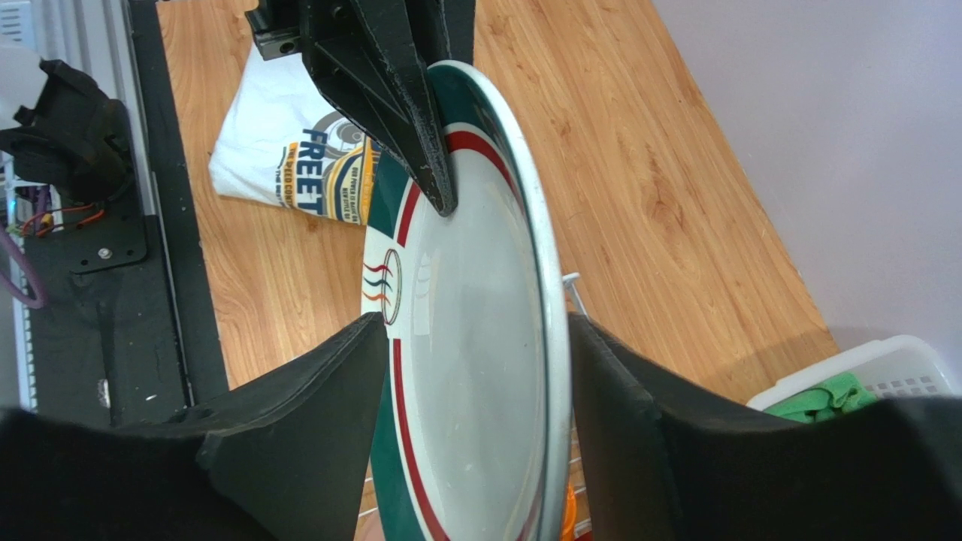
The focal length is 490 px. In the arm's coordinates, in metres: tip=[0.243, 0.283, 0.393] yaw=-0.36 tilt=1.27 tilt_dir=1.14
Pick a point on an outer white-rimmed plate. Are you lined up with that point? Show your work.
Outer white-rimmed plate: at (462, 269)
Spot straight below the gripper: (448, 354)
Gap right in the image ≈ 0.003 m
Gap up in the image ≈ 0.030 m
Image right, in the arm's axes = (cos(yaw), sin(yaw)) = (cos(-0.36), sin(-0.36)) = (0.936, -0.352)
Image up, in the arm's axes = (-sin(yaw), cos(yaw)) = (0.352, 0.936)
Move = gap right × image right + gap up × image up = 0.003 × (0.936, -0.352) + 0.030 × (0.352, 0.936) = (0.013, 0.027) m
Goal = tip + move = (0.243, 0.283) + (0.013, 0.027) = (0.256, 0.310) m
Distance to move = √(0.013² + 0.027²) = 0.030 m
Lined up (within 0.02 m)? 0.030 ≥ 0.02, so no
